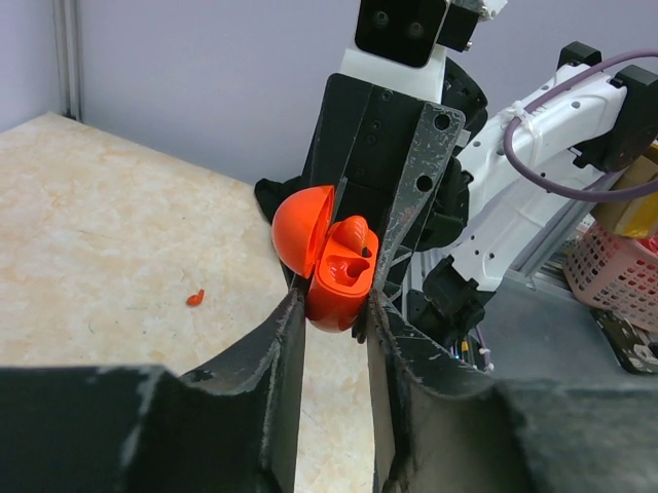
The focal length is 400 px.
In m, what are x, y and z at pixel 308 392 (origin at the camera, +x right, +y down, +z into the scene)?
(-0.031, 0.181, 0.497)

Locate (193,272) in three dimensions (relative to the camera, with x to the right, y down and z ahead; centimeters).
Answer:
(-20.4, 3.7, 58.2)

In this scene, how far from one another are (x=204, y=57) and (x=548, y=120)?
2.016 ft

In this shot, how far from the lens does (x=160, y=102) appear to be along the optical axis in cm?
79.0

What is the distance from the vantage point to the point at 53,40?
723 mm

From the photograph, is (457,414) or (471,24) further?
(471,24)

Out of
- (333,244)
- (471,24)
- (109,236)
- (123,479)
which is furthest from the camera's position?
(109,236)

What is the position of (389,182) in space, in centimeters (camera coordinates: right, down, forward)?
(2.9, -3.5, 21.4)

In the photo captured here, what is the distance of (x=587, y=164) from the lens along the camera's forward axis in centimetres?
42.6

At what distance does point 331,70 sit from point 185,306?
0.48m

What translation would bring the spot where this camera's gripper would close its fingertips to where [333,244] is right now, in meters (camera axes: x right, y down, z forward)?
(-0.001, -0.020, 0.002)

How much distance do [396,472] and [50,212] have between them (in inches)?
26.17

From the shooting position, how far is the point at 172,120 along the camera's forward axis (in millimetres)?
810

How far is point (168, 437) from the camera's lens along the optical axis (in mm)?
35

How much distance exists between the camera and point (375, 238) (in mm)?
163

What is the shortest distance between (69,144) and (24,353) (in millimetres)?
445

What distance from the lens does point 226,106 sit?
778mm

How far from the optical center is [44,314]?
0.46 m

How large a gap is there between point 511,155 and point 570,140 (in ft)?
0.26

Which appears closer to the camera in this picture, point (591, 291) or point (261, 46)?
point (261, 46)

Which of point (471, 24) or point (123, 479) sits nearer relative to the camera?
point (123, 479)

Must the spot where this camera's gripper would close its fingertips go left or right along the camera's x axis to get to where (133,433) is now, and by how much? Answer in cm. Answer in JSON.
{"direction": "left", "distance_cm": 1.7}

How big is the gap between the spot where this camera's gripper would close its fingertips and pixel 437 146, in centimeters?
9.3

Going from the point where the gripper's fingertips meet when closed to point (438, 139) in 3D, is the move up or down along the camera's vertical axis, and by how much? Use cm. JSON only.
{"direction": "up", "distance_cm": 7.1}

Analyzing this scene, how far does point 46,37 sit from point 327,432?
31.93 inches

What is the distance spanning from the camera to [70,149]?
70.1 cm

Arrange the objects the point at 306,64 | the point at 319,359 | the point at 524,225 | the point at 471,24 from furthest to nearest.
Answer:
the point at 306,64, the point at 319,359, the point at 524,225, the point at 471,24
